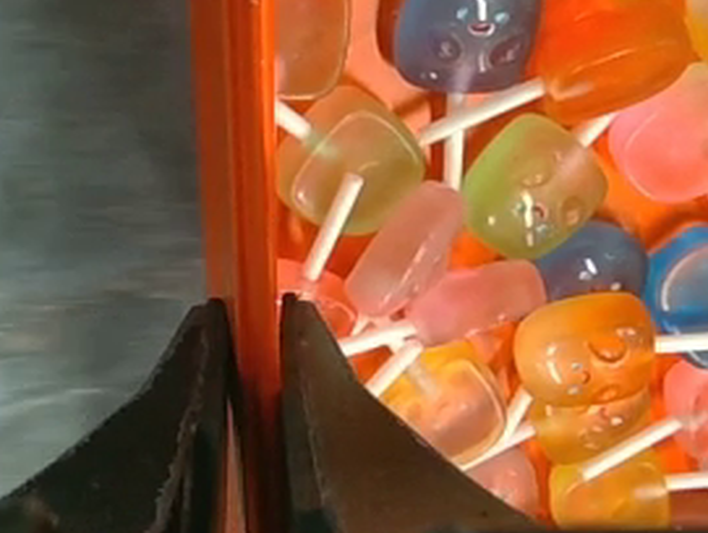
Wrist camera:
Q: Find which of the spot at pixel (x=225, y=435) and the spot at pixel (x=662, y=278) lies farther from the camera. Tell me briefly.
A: The spot at pixel (x=662, y=278).
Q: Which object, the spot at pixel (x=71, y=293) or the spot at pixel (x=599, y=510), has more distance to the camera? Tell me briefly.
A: I'd go with the spot at pixel (x=599, y=510).
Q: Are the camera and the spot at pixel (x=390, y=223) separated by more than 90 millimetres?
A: Yep.
